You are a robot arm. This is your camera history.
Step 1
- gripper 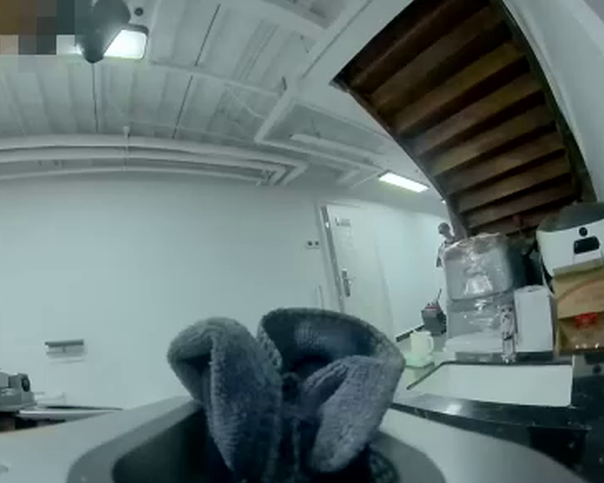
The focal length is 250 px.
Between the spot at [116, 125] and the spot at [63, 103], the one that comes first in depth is the spot at [63, 103].
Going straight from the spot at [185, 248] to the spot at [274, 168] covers 1.24 meters.
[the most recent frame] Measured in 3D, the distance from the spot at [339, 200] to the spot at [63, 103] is 3.30 meters.
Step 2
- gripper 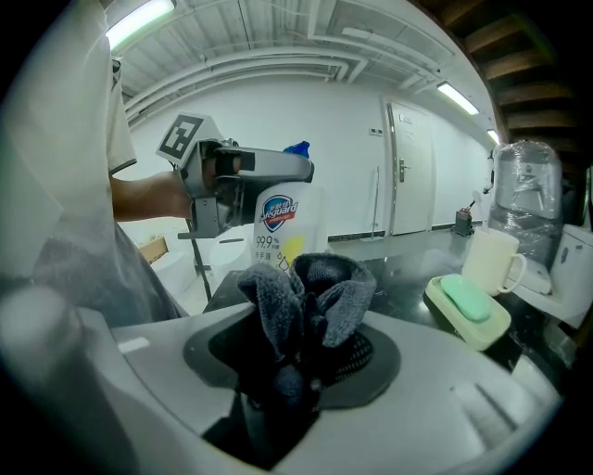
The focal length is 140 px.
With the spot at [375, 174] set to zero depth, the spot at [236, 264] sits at -0.38 meters.
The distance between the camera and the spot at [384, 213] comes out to 1.83 meters.
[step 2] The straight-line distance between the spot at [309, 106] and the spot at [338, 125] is 0.45 meters.
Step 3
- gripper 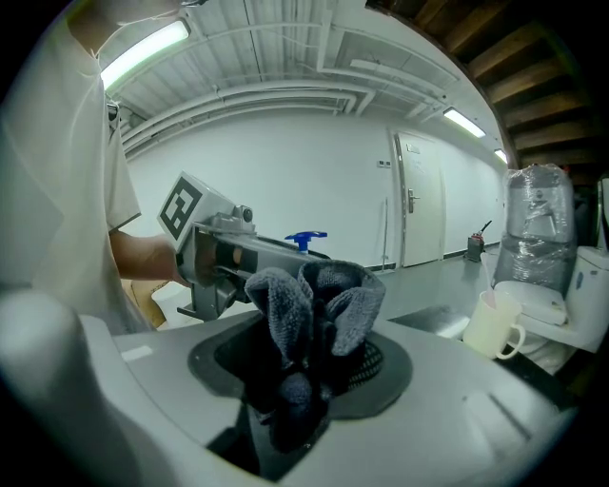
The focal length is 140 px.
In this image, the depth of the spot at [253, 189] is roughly 1.67 meters.
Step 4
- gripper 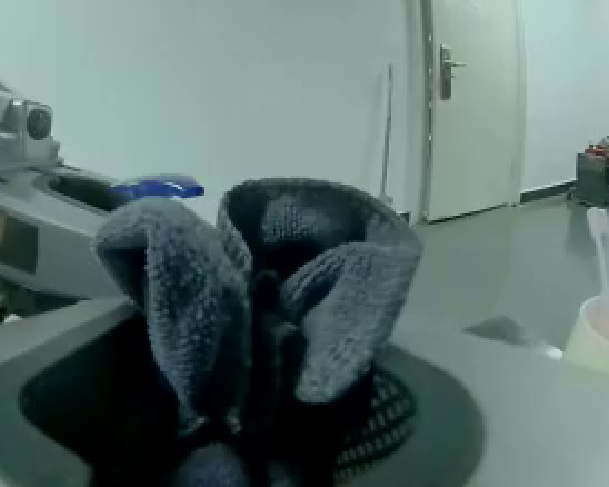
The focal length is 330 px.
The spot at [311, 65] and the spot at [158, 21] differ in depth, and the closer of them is the spot at [158, 21].
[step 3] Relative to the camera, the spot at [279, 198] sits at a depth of 1.70 meters.
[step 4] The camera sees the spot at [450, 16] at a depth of 1.85 meters.
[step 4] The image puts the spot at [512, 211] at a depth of 2.50 meters.
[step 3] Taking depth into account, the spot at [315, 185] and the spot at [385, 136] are 1.33 meters apart.
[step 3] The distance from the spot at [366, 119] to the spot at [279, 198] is 1.72 meters.
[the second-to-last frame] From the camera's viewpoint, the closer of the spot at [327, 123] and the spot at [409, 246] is the spot at [327, 123].
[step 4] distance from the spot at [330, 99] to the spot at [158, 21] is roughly 1.03 meters
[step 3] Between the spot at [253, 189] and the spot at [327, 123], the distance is 1.32 meters.
